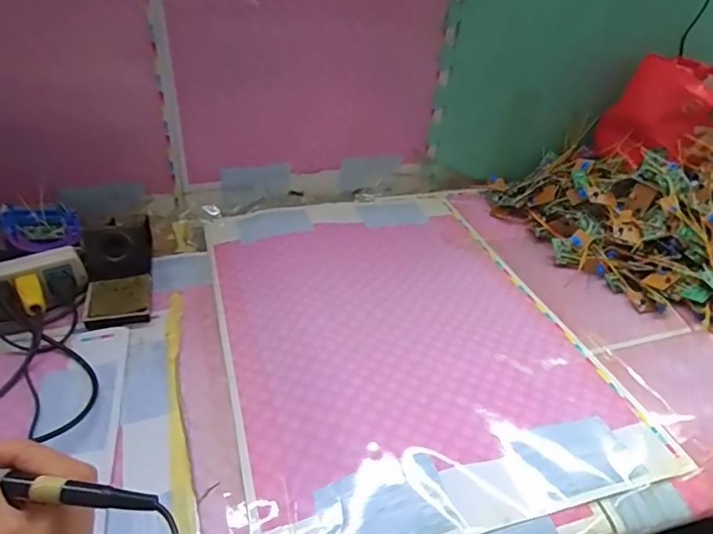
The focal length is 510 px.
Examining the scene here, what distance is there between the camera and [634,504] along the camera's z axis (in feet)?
1.426

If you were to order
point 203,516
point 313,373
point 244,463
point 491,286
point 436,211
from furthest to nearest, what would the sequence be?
point 436,211, point 491,286, point 313,373, point 244,463, point 203,516

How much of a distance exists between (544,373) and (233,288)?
389 millimetres

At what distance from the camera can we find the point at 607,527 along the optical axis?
1.385 feet

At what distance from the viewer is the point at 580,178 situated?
0.795m

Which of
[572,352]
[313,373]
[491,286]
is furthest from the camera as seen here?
[491,286]

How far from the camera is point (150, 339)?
1.876ft

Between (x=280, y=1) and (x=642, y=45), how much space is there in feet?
2.054

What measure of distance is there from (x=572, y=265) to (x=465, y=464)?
39.4cm

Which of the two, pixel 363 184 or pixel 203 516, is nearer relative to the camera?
pixel 203 516

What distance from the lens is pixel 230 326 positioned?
0.592m

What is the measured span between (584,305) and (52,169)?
776 millimetres

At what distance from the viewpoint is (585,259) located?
0.726 m

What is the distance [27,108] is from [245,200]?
30.0 centimetres

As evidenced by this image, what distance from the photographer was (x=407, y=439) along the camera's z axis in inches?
18.19

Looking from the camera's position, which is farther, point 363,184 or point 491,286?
point 363,184

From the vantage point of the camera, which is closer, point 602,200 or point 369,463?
point 369,463

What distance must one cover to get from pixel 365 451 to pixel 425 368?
129 millimetres

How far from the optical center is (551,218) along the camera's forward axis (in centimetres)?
79.4

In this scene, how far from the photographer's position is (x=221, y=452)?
0.461 m

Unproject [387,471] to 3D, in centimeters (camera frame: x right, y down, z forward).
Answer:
(2.6, 17.4, 43.1)

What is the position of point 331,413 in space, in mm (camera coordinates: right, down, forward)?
(-24, 140, 487)

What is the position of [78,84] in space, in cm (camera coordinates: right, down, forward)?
(-33.2, -21.9, 60.7)
